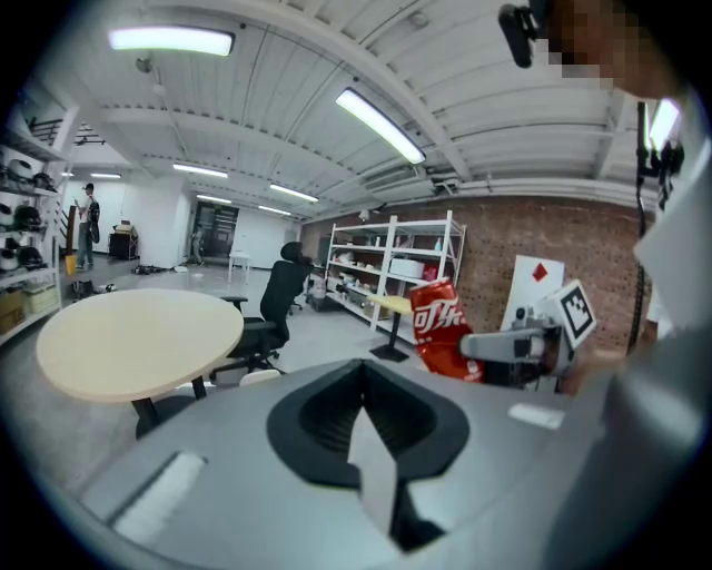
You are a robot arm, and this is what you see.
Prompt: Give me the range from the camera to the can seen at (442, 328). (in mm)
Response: 166 mm

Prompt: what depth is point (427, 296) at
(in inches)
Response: 7 in

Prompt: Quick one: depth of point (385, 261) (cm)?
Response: 268 cm

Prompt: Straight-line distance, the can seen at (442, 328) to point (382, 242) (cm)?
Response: 333 cm

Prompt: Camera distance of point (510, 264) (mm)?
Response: 1734 mm

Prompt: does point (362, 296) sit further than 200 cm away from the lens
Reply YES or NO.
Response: YES

